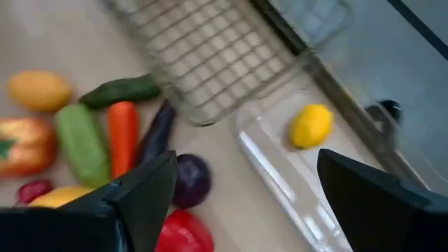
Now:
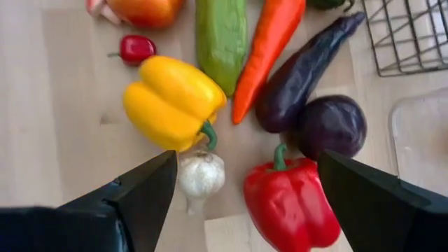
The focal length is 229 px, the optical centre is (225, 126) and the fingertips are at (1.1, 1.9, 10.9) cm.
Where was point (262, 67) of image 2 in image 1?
[122, 160]
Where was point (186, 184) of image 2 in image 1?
out of view
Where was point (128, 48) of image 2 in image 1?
[24, 196]
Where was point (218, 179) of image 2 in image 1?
out of view
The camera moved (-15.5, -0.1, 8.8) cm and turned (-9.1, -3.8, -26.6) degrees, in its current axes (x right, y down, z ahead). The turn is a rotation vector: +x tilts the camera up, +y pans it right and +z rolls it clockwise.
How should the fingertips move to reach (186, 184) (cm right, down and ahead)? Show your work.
In image 1: out of view, so can't triangulate
Depth by eye ≈ 20.5 cm
Right of the camera = (x − centre x) × depth / focal length = (186 − 225) × 20.5 / 229 = -3.5 cm
Down from the camera = (y − centre y) × depth / focal length = (184 − 126) × 20.5 / 229 = 5.2 cm
Offset = (right, down, depth) − fingertips = (-3.5, 5.2, 20.5) − (1.1, 1.9, 10.9) = (-4.6, 3.3, 9.6) cm
Between the fingers? no
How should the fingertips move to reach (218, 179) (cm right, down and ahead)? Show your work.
In image 1: out of view, so can't triangulate
Depth by eye ≈ 21.3 cm
Right of the camera = (x − centre x) × depth / focal length = (218 − 225) × 21.3 / 229 = -0.7 cm
Down from the camera = (y − centre y) × depth / focal length = (179 − 126) × 21.3 / 229 = 4.9 cm
Offset = (right, down, depth) − fingertips = (-0.7, 4.9, 21.3) − (1.1, 1.9, 10.9) = (-1.8, 3.0, 10.4) cm
Between the fingers? no
